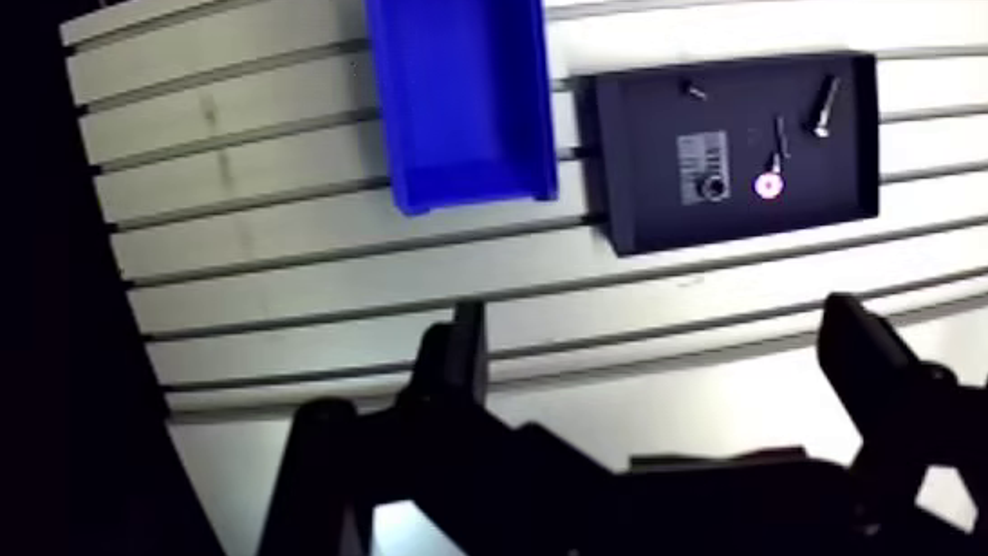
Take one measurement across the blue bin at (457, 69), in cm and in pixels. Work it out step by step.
True size ≈ 10.3 cm
Opposite edges: (376, 88), (548, 68)
Apparent size = √((548 − 376)² + (88 − 68)²) = 173 px
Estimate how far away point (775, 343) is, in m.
0.545
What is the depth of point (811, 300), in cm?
53.7
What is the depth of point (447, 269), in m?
0.513
